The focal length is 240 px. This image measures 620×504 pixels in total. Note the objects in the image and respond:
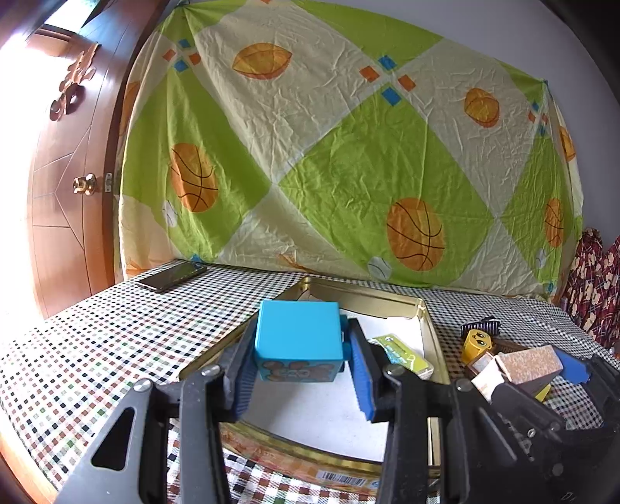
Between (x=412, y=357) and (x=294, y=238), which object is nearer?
(x=412, y=357)

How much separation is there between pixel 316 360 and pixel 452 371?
246mm

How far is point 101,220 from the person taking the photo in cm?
46.8

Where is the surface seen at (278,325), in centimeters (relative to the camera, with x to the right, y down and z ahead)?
(-1.1, 2.7, 10.3)

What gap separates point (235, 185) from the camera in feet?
1.573

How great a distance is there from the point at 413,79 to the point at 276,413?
2.140 feet

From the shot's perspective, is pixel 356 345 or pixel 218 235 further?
pixel 218 235

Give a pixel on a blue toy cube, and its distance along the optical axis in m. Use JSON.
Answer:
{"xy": [298, 333], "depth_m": 0.099}

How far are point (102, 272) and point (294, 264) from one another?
1.875 ft

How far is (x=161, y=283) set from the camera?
1.265ft

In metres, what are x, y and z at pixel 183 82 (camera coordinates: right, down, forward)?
(-0.295, -0.451, 0.400)

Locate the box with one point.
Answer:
(531, 363)

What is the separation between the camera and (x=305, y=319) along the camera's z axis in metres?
0.105

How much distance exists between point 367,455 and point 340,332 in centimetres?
11.7

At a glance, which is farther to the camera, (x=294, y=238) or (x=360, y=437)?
(x=294, y=238)

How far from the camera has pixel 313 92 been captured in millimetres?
406

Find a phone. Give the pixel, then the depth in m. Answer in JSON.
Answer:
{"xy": [173, 276], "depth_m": 0.425}

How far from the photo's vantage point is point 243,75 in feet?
1.298

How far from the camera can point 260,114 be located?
0.425m

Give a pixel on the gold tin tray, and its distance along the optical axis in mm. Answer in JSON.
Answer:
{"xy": [360, 297], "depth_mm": 362}

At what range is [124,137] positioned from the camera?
16.72 inches
